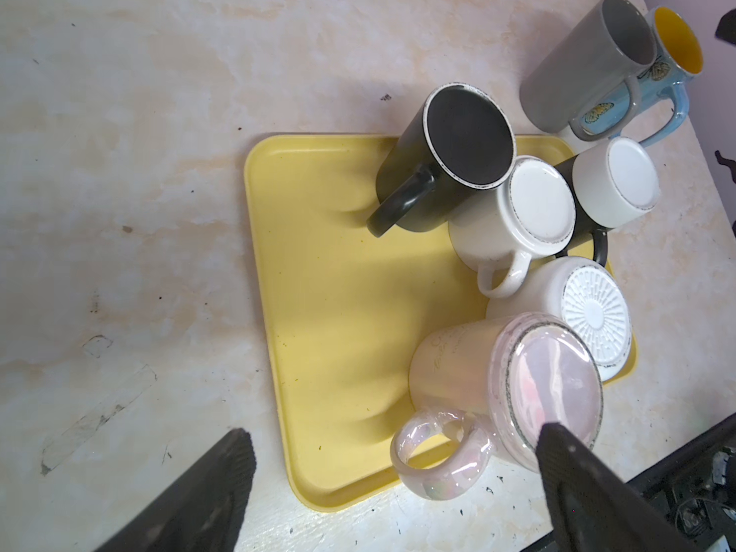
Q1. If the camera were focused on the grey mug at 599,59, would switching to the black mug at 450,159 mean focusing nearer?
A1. yes

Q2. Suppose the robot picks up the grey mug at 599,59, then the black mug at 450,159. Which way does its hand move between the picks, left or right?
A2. left

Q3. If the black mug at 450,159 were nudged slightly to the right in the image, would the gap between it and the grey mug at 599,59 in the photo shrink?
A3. yes

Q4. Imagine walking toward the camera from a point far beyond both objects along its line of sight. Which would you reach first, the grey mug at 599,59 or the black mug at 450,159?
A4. the grey mug

